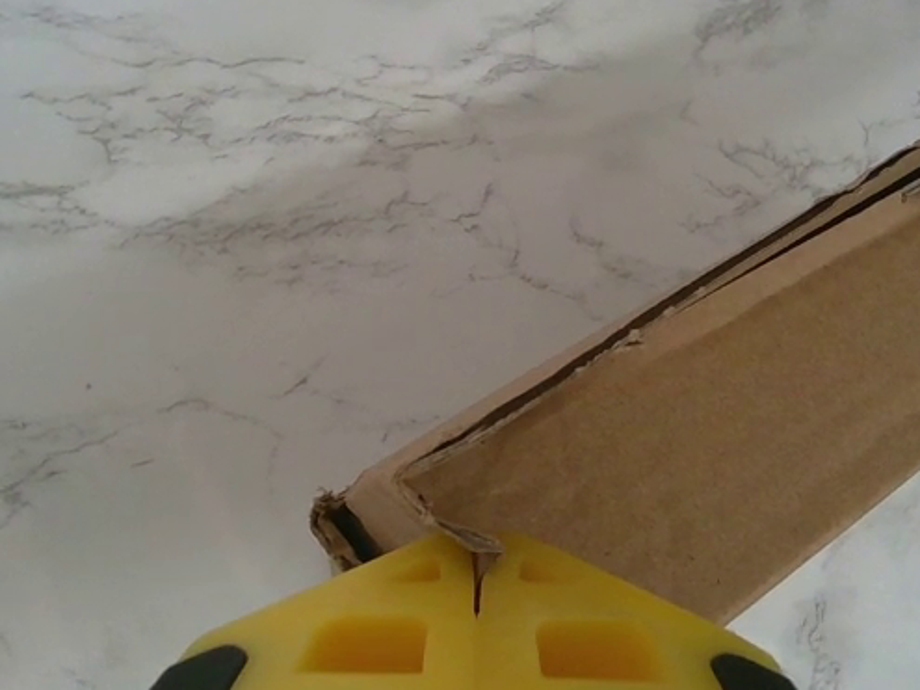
Question: Which side of the fingers is the box at 692,449 on, and how far over? (Unit: inches) Positive means left.
Answer: -1.3

Question: What's the camera depth reading for the box at 692,449? (Unit: inches)
Answer: 4.6

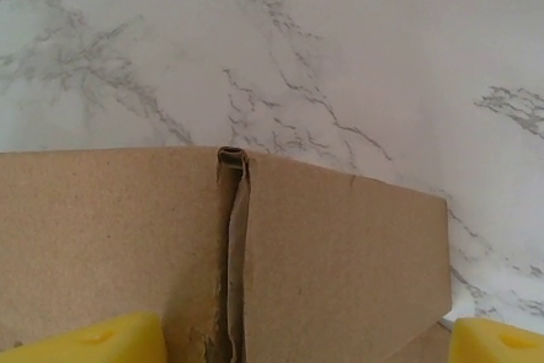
Question: What's the camera depth reading for the cardboard at 288,275? (Unit: inches)
Answer: 4.0

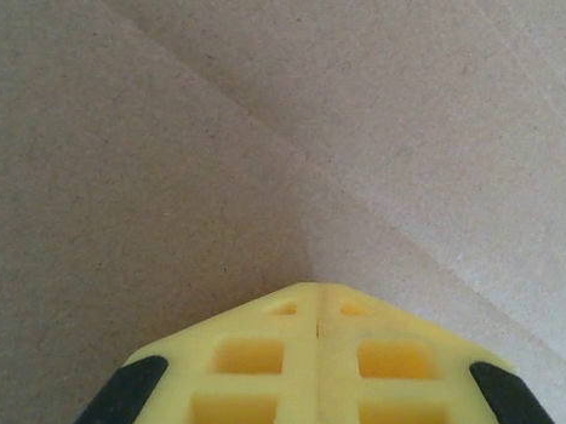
Question: What's the camera depth reading for the cardboard at 217,91? (Unit: inches)
Answer: 3.1

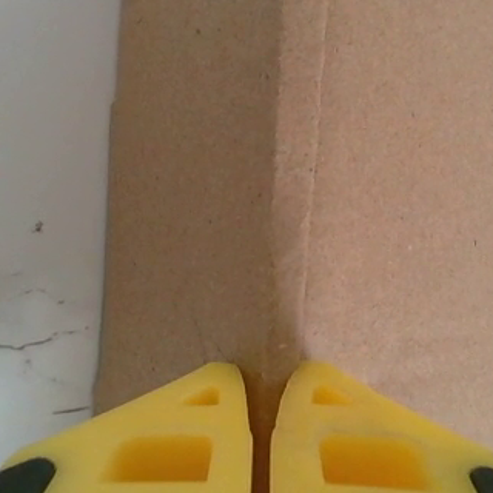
Question: What's the camera depth reading for the cardboard at 416,160? (Unit: inches)
Answer: 4.4

